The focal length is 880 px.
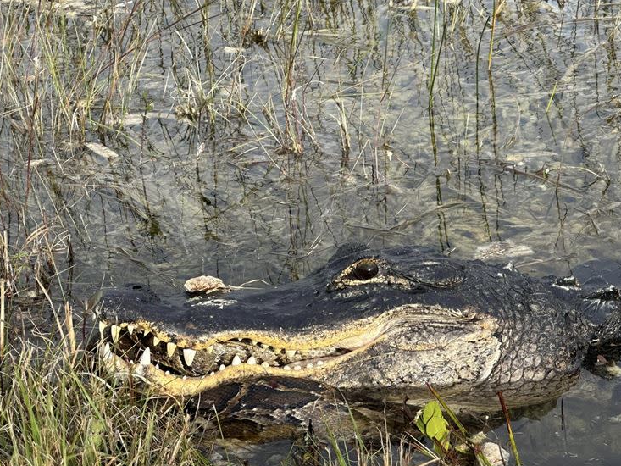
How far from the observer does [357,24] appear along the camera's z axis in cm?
853

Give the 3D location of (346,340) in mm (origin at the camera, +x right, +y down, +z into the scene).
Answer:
(178, 523, 4281)

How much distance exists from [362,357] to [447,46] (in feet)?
14.8

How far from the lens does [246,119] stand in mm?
6875

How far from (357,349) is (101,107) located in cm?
392

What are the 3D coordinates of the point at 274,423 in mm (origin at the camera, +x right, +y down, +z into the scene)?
(-178, 928, 4279)

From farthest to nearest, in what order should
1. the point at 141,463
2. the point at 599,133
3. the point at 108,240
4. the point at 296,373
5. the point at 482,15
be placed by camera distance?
the point at 482,15, the point at 599,133, the point at 108,240, the point at 296,373, the point at 141,463

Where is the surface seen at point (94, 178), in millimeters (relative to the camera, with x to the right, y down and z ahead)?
(-1611, -407, 6558)

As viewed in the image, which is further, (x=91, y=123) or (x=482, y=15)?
(x=482, y=15)

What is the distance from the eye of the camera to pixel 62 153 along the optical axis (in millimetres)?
6771

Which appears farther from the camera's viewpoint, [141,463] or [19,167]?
[19,167]

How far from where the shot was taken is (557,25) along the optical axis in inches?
332

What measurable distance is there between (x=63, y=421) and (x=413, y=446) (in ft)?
5.19

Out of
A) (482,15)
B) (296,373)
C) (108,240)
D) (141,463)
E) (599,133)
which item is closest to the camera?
(141,463)

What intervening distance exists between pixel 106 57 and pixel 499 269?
12.8ft

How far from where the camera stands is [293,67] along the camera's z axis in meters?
6.82

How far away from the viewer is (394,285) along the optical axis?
4.35m

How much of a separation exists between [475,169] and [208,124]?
2171 mm

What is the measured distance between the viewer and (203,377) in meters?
4.18

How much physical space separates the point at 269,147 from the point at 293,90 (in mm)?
521

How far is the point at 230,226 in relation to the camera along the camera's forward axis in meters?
6.07

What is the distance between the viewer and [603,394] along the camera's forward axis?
15.0 ft

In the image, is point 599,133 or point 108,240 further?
point 599,133
